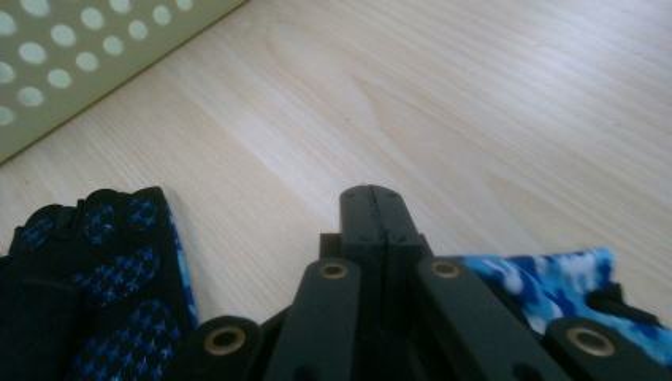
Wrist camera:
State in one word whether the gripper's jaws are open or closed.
Closed
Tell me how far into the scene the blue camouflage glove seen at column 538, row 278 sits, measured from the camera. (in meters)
0.122
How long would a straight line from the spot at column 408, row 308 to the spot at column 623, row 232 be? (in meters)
0.121
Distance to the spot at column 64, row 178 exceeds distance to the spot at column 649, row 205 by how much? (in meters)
0.023
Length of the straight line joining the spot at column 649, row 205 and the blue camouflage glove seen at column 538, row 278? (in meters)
0.071
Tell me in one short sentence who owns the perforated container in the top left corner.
The photo doesn't show who owns the container.
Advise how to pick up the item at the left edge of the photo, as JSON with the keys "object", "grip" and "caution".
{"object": "black glove with blue pattern", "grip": "pinch a fold of the fabric gently", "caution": "it is soft and may bend or slip, so lift slowly"}
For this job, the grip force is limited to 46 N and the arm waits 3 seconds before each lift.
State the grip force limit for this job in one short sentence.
The grip force limit is 46 N.
